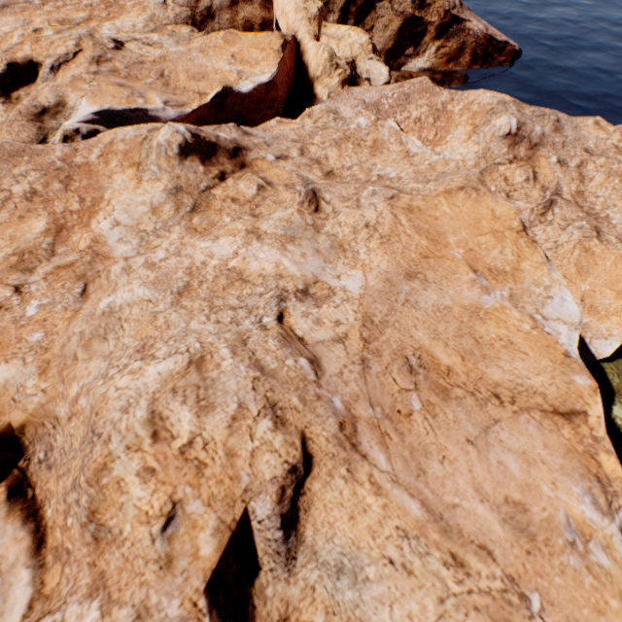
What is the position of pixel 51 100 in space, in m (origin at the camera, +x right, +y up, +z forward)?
(-18.95, 15.39, 22.75)

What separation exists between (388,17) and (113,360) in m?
58.1

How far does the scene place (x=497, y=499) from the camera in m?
10.2

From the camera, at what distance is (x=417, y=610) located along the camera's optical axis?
28.4ft

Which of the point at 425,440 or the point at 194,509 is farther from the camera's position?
the point at 425,440

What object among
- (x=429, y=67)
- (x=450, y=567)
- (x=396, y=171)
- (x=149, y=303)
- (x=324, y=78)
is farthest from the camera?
(x=429, y=67)

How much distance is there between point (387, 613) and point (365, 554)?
4.99 feet

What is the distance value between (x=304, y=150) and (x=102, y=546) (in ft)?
80.9

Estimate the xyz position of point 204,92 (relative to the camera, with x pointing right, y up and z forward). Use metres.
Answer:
(-9.49, 19.45, 27.72)

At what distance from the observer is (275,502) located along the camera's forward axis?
9.93 m

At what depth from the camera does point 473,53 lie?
48.0 meters

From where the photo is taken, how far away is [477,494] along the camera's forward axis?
10258 mm

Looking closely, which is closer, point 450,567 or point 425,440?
point 450,567

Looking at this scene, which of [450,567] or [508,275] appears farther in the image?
[508,275]

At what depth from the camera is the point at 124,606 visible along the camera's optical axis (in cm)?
839

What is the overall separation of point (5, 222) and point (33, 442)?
12916mm

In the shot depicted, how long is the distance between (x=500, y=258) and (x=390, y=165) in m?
9.82

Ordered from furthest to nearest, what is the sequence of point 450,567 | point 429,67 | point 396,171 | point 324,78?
point 429,67 → point 324,78 → point 396,171 → point 450,567

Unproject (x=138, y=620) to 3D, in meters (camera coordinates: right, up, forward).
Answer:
(-4.57, -8.20, 8.23)

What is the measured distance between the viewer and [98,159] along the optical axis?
2023 centimetres

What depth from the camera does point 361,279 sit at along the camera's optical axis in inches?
596

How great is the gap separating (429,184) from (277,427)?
15710mm

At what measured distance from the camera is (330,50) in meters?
34.8
